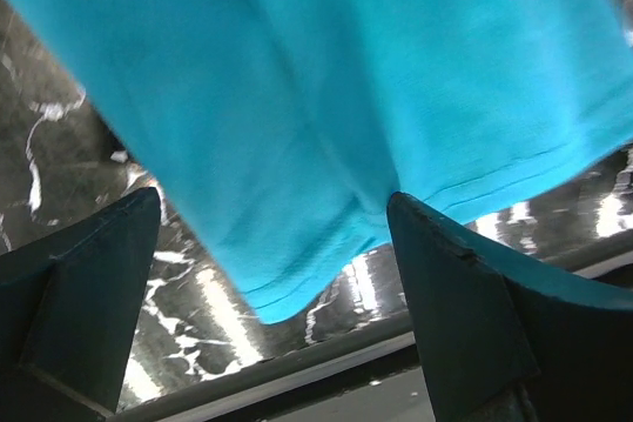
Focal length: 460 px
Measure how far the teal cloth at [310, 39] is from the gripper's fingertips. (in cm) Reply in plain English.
The teal cloth lies roughly 5.4cm from the fingertips.
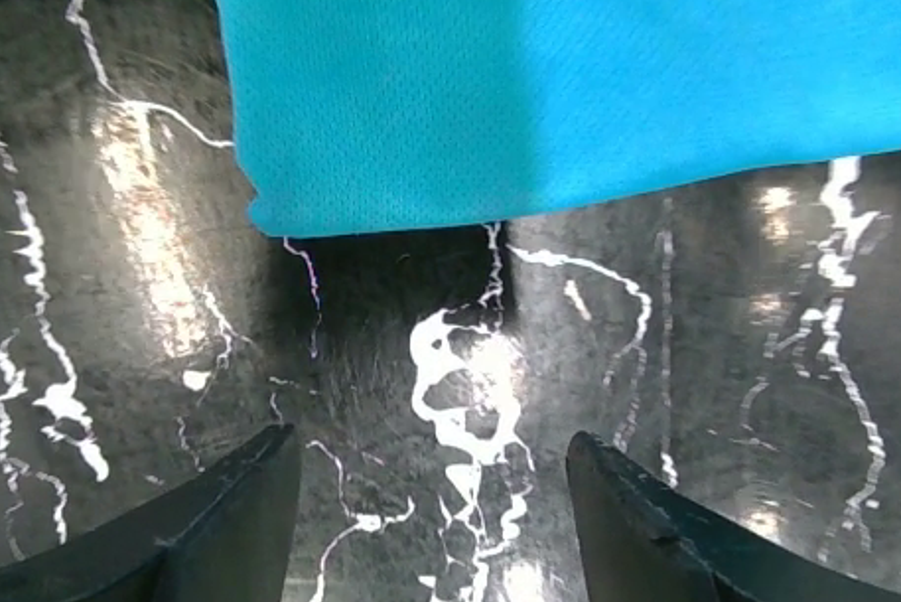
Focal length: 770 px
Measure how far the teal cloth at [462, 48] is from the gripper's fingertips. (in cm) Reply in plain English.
The teal cloth lies roughly 7.6cm from the fingertips.
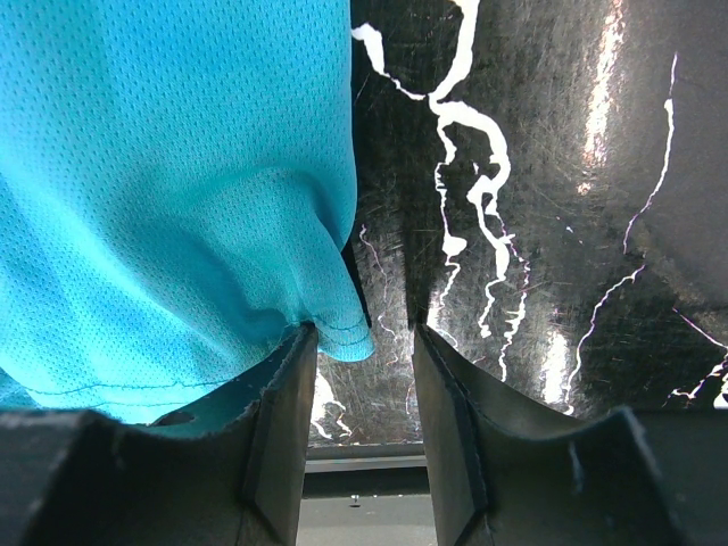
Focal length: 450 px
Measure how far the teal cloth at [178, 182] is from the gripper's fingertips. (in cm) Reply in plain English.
The teal cloth lies roughly 7.5cm from the fingertips.
